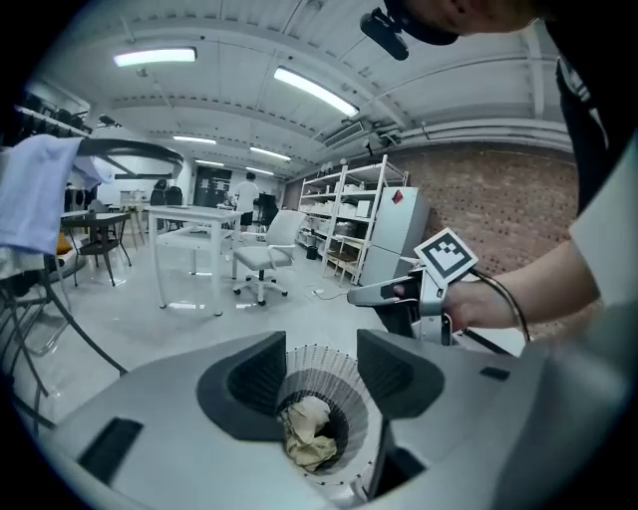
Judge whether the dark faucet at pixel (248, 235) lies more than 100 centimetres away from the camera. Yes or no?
I don't see a dark faucet.
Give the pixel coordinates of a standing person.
(246, 192)
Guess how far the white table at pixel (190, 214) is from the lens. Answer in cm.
I'd say 75.5 centimetres.
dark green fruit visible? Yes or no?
no
